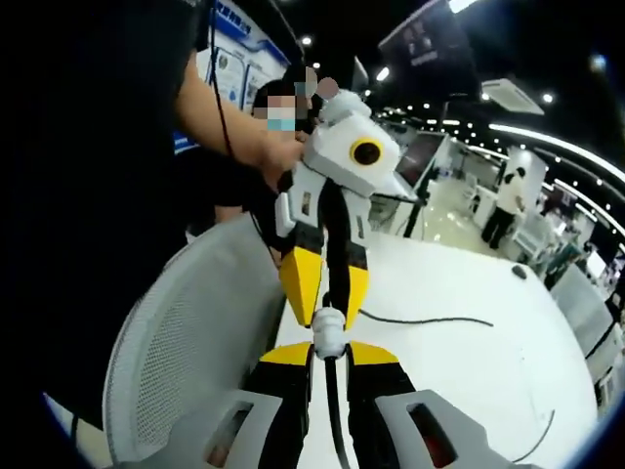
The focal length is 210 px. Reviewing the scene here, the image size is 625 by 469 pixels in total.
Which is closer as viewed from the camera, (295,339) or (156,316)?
(156,316)

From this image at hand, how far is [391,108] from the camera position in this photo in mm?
4689

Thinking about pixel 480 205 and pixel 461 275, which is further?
pixel 480 205

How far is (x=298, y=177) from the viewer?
6.25 inches

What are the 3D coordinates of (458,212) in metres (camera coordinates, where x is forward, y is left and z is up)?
(3.801, -3.014, 0.676)

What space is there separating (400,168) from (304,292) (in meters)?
0.828

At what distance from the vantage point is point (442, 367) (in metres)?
0.284

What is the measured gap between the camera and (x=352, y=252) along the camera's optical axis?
0.161m

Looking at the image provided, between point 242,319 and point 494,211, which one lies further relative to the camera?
point 494,211

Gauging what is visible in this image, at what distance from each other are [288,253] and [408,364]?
0.311 m

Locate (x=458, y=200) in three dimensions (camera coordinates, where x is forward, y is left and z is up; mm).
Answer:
(4091, -3274, 1014)

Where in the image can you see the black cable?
(332, 392)

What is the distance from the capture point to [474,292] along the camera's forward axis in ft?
1.584

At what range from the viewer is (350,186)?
0.177 m

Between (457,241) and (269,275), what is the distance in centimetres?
308.7

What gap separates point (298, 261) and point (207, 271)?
199 millimetres

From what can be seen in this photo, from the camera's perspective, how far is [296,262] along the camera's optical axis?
131 mm

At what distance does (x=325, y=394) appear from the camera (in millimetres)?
241
